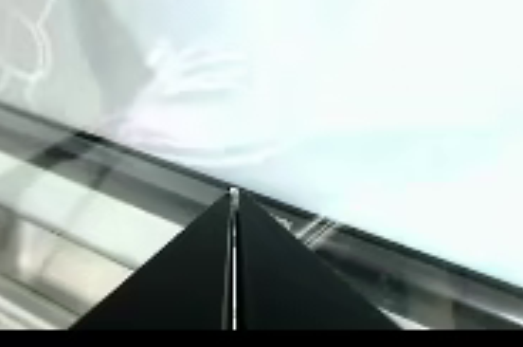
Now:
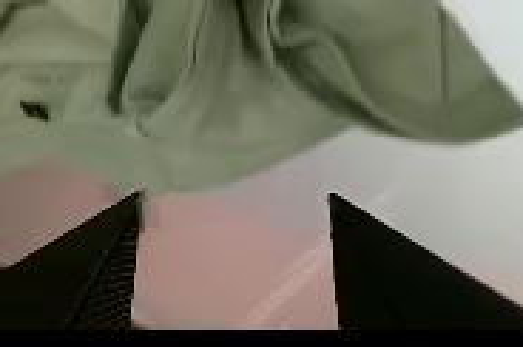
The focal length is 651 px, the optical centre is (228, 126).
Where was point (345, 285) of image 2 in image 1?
on the gripper
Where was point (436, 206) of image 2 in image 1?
out of view
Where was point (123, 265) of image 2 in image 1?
on the gripper
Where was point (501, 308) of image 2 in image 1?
on the gripper
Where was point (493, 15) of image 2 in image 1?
out of view
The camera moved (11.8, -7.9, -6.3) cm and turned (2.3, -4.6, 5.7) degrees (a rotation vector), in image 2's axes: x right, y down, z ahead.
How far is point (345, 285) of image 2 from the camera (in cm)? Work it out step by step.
In image 1: it moves with the camera, so can't triangulate
Estimated depth ≈ 15.0 cm
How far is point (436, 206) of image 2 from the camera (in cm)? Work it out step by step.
In image 1: out of view, so can't triangulate
Estimated depth ≈ 27.3 cm
